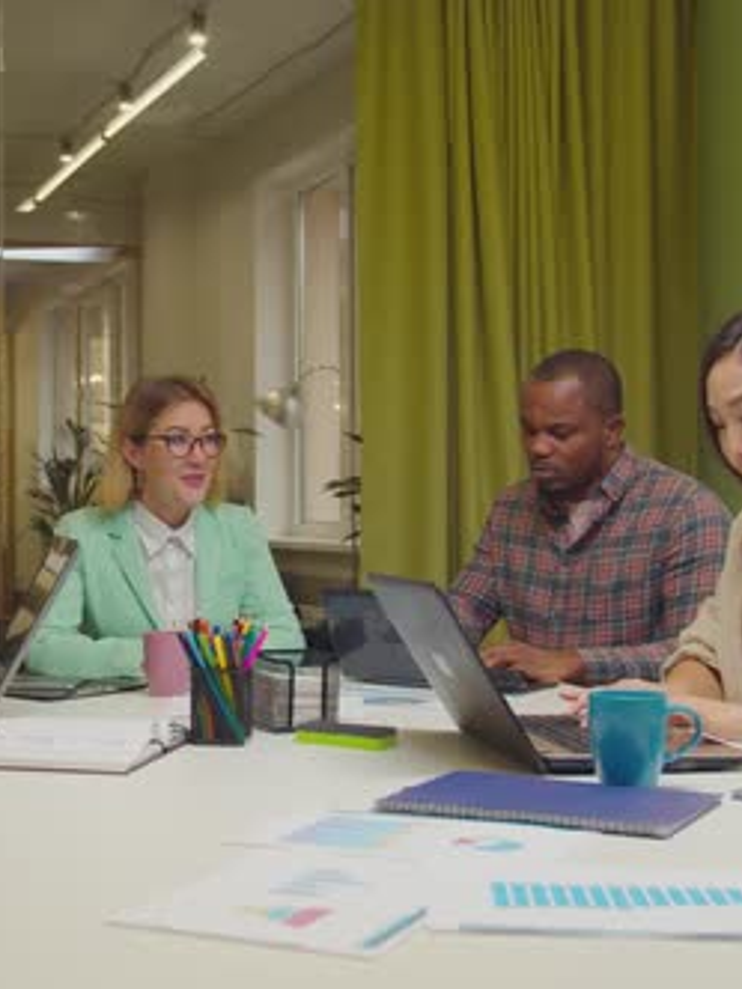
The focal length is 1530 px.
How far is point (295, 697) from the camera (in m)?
2.008
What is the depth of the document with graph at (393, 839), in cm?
129.4
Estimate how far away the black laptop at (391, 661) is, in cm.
256.8
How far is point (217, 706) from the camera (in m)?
1.895
